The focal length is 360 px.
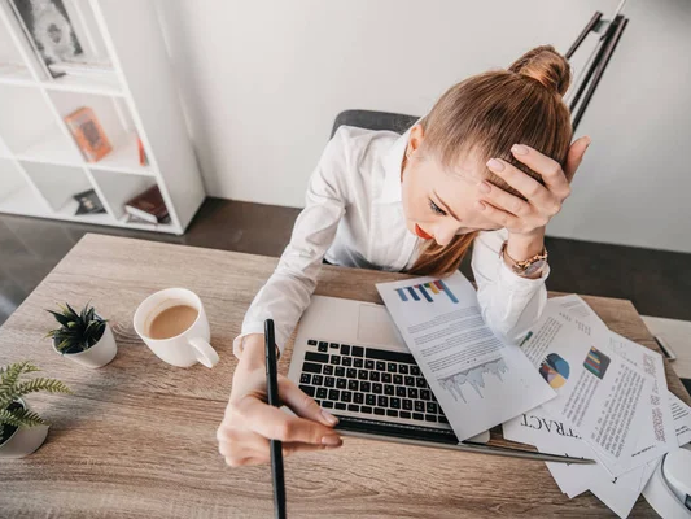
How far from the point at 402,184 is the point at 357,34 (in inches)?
41.2

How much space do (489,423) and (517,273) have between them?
0.31 metres

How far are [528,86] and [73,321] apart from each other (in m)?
0.85

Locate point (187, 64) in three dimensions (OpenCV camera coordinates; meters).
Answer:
(-0.74, -0.92, 1.73)

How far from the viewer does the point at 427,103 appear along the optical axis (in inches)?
66.6

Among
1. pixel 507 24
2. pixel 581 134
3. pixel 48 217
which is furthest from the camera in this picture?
pixel 48 217

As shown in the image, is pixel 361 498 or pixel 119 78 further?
pixel 119 78

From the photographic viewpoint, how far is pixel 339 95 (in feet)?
5.62

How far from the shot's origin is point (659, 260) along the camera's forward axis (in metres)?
2.06

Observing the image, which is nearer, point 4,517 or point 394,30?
point 4,517

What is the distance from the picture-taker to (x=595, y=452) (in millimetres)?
579

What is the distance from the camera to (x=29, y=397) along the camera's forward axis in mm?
615

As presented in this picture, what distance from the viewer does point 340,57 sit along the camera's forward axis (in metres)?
1.59

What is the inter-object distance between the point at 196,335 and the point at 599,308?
0.85 meters

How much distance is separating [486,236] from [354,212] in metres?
0.36

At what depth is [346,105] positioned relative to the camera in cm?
174

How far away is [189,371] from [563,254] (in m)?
2.10

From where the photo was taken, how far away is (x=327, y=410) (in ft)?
1.96

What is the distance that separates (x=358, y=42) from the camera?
5.05 ft

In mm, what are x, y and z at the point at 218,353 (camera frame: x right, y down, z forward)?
(-232, 172, 672)

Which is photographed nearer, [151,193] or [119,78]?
[119,78]

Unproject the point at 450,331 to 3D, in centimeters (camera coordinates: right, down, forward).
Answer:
(21, 15, 72)

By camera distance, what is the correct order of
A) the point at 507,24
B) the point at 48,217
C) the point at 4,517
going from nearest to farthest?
the point at 4,517 < the point at 507,24 < the point at 48,217
